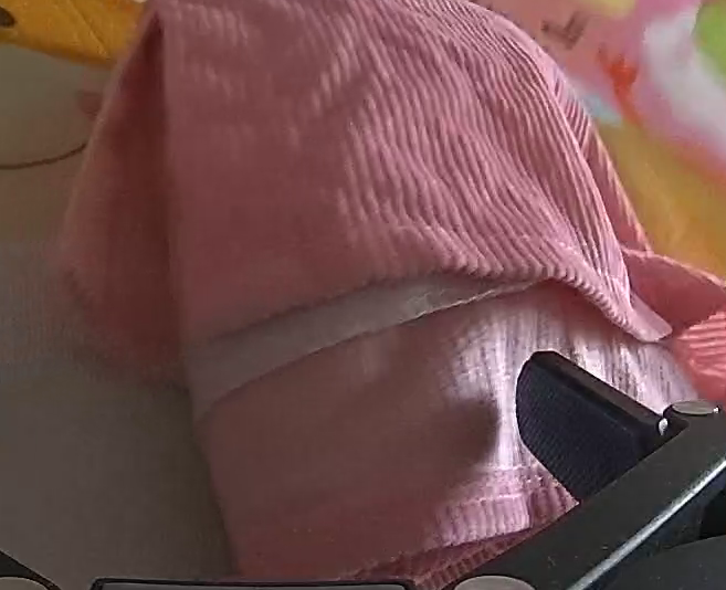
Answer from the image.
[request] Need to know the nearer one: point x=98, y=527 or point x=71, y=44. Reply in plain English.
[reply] Point x=98, y=527 is the nearer one.
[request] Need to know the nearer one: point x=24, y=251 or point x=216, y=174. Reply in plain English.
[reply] Point x=216, y=174 is the nearer one.
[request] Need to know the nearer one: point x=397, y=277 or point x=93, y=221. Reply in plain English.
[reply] Point x=397, y=277 is the nearer one.
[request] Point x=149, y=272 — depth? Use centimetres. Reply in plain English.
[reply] 16.4 cm.
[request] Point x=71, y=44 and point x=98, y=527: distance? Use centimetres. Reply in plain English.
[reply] Best guess: 18.4 cm.
